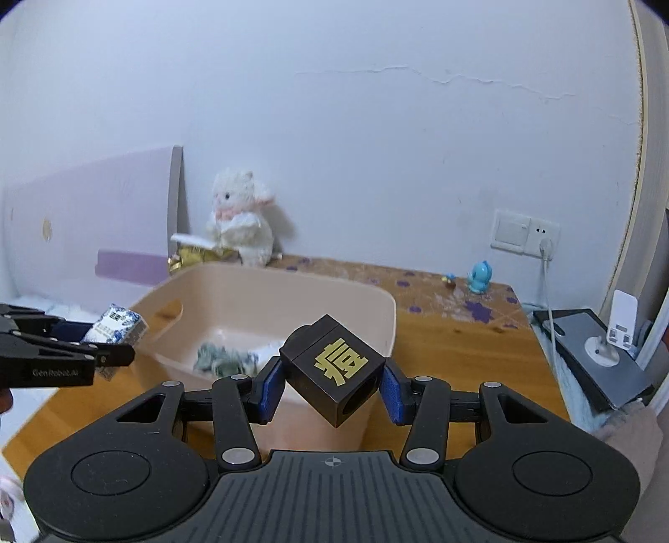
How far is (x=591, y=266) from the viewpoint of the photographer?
0.60 m

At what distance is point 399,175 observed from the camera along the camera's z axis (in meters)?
0.63

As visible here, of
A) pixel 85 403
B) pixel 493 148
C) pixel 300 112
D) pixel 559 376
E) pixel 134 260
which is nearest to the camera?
pixel 85 403

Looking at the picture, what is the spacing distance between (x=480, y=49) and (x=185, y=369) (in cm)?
74.9

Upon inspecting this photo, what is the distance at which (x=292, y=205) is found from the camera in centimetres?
71.5

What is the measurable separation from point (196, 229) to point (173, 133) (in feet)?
0.93

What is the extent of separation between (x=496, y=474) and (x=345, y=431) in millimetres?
207

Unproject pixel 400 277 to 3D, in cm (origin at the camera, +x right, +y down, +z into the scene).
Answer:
(14.6, -3.8, 68.5)

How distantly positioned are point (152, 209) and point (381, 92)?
0.64 metres

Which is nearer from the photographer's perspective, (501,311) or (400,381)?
(400,381)

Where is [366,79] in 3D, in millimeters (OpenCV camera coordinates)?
(67, -451, 541)

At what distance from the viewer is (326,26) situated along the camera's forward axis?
1.610 ft

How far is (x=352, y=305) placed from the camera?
40.0 cm

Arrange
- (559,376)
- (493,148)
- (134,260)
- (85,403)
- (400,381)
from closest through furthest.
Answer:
(400,381) → (85,403) → (559,376) → (493,148) → (134,260)

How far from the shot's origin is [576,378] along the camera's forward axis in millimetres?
469

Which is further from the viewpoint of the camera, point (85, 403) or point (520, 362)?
point (520, 362)

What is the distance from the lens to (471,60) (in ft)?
1.53

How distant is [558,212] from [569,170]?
0.346ft

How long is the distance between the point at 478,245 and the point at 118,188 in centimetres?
98.7

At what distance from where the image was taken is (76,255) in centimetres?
83.5

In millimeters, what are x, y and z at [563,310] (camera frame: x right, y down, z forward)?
(610, 43, 671)

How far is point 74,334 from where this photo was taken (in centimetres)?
20.1

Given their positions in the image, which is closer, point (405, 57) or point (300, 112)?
point (405, 57)
